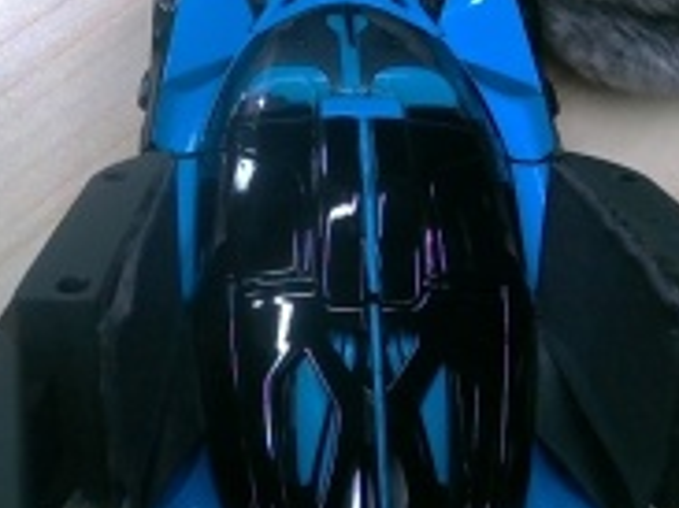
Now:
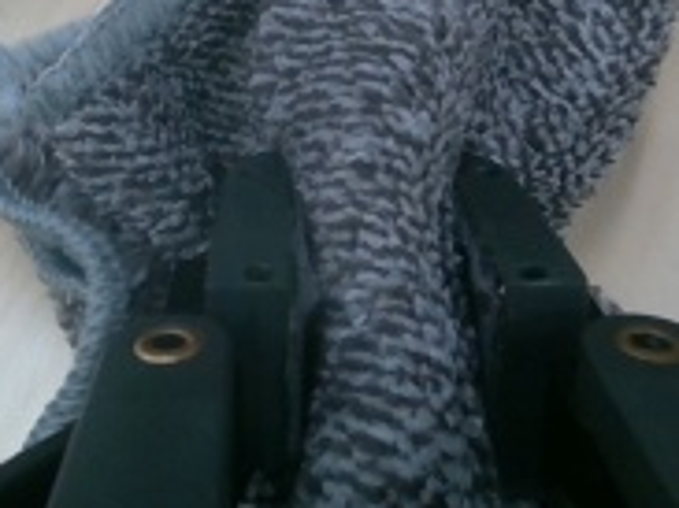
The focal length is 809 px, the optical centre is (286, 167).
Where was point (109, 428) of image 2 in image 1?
on the gripper
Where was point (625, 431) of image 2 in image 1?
on the gripper
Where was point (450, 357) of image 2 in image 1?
moved
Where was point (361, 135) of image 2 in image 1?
out of view
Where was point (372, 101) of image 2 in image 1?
out of view
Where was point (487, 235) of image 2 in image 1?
on the gripper
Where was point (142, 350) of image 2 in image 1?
on the gripper
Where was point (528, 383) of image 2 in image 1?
on the gripper
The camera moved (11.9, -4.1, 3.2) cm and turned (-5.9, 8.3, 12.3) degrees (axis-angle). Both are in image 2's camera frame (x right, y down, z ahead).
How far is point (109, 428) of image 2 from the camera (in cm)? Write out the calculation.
In image 1: it moves with the camera, so can't triangulate
Depth by eye ≈ 5.7 cm
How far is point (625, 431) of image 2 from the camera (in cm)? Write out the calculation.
In image 1: it moves with the camera, so can't triangulate
Depth by eye ≈ 5.7 cm
